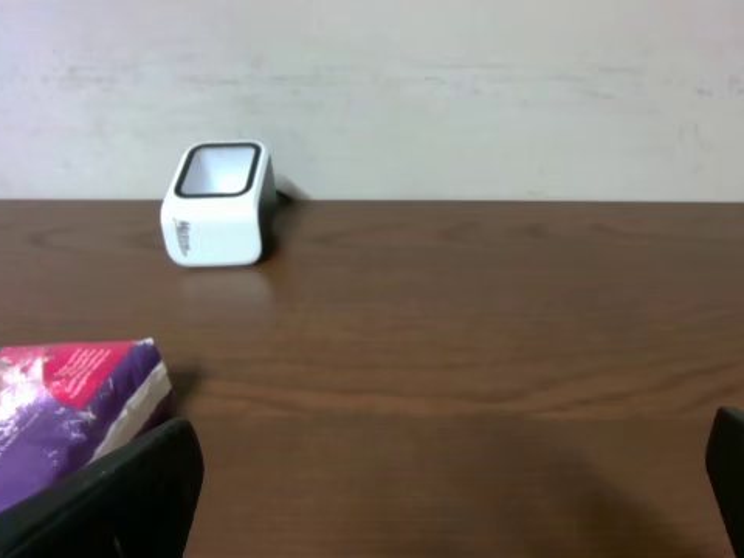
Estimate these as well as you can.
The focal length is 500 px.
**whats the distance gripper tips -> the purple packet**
I estimate 25.0 cm.

